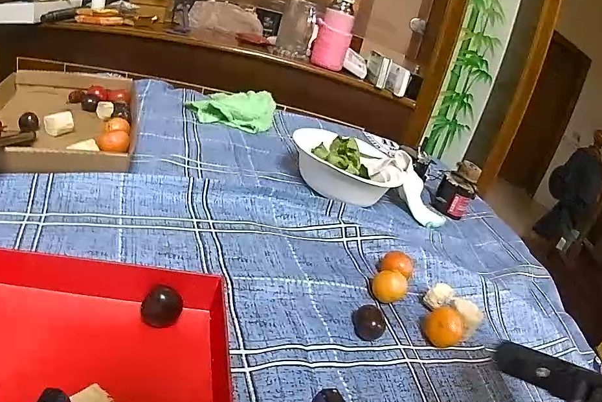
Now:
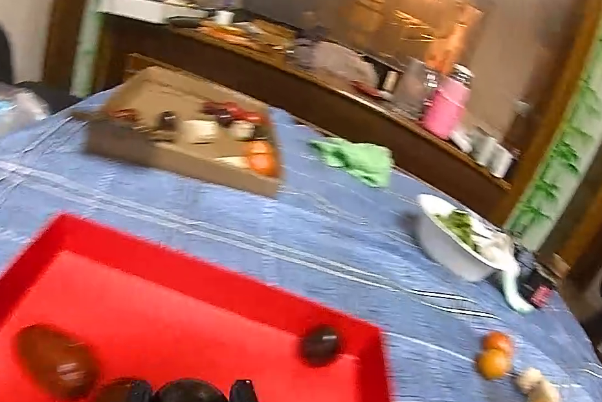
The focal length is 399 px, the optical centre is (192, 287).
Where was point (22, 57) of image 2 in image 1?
out of view
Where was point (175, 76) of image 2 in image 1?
[40, 74]
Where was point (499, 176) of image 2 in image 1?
[402, 95]
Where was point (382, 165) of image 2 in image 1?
[263, 109]
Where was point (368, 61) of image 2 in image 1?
[256, 11]
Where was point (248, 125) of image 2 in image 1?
[110, 104]
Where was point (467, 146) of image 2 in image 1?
[362, 73]
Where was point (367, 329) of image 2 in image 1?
[207, 280]
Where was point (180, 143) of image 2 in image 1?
[39, 141]
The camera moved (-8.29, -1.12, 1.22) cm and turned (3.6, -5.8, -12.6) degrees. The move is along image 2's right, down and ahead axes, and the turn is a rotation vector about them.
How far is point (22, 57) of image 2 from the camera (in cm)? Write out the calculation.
In image 1: out of view, so can't triangulate
Depth by eye ≈ 124.2 cm
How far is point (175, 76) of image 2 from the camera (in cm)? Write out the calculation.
In image 1: (40, 74)
Lens distortion: too large to triangulate
Depth by eye ≈ 57.6 cm
